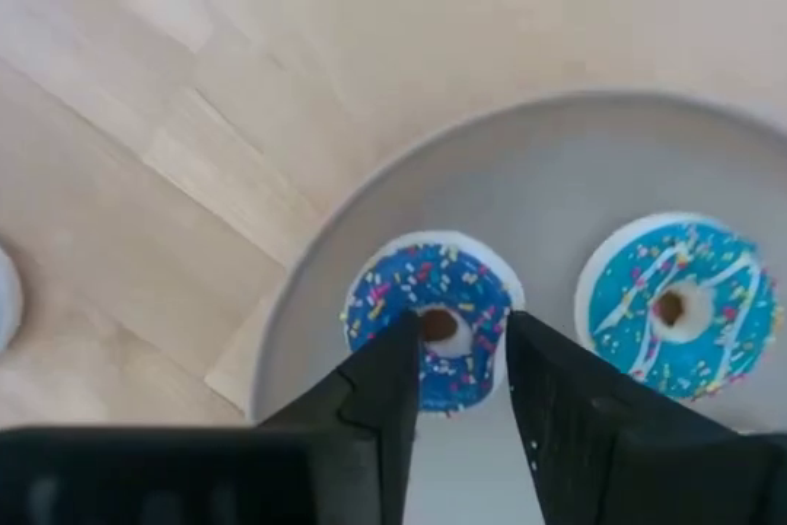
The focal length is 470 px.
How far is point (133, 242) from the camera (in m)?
0.142
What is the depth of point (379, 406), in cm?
6.3
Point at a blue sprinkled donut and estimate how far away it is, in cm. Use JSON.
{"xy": [674, 263], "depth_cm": 11.7}
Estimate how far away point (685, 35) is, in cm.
12.6
